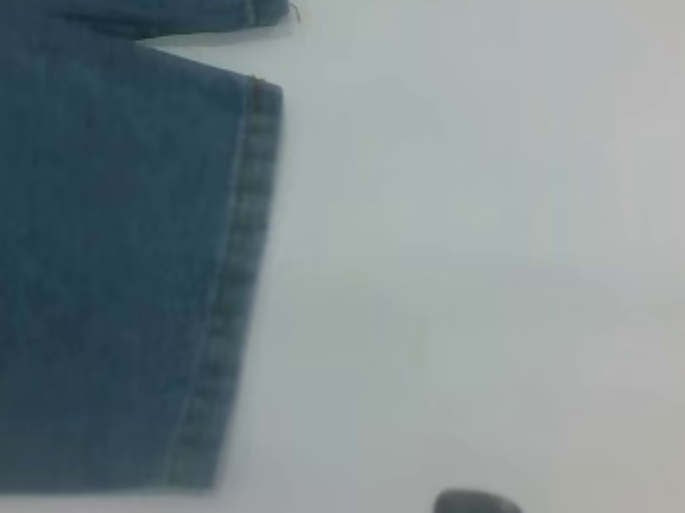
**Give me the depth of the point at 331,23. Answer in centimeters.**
55.8 centimeters

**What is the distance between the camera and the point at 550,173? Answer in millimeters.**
520 millimeters

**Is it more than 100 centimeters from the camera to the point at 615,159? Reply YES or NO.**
NO

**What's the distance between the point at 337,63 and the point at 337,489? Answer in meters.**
0.200 meters

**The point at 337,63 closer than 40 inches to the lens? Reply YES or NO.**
YES

